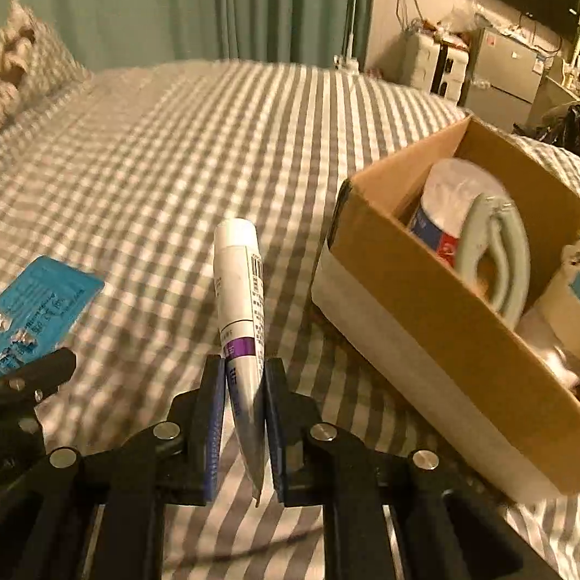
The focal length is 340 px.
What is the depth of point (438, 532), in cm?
4.2
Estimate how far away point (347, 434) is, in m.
0.075
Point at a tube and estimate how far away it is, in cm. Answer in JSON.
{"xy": [236, 256], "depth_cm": 13.3}
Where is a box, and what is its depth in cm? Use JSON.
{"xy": [463, 345], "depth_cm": 11.7}
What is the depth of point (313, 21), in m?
1.533
